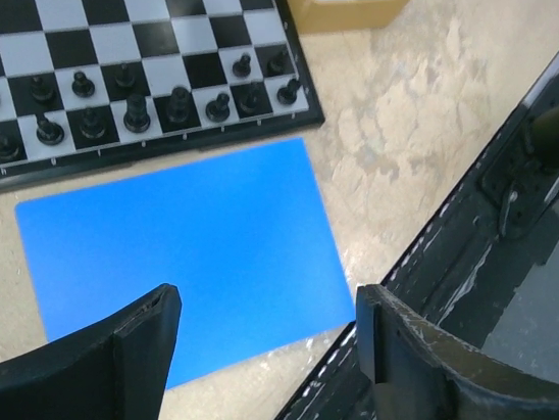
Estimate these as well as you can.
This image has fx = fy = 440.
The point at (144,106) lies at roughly 30.7 centimetres from the camera.
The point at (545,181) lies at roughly 45.6 centimetres from the camera.
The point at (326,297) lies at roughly 35.9 centimetres from the camera.
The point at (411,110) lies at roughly 43.8 centimetres from the camera.
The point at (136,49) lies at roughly 35.0 centimetres from the camera.
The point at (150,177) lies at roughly 34.3 centimetres from the camera.
